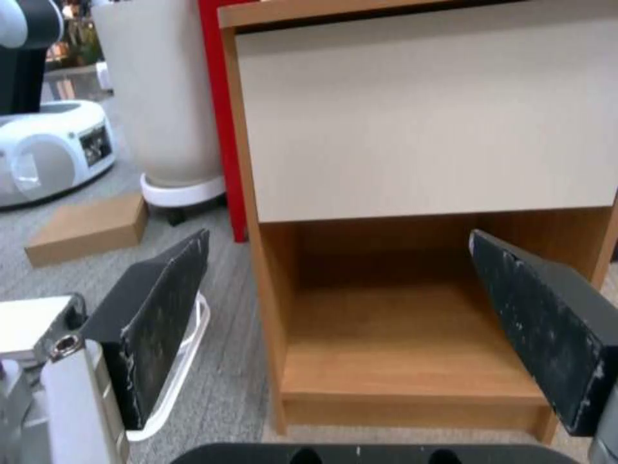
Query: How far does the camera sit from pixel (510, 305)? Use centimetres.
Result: 9.8
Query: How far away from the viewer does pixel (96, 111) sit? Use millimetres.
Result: 1388
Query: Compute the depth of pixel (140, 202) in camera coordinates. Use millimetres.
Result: 1032
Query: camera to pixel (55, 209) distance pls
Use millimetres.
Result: 1181
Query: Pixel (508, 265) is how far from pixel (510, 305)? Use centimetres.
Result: 0.9
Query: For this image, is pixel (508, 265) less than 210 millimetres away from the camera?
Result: Yes.
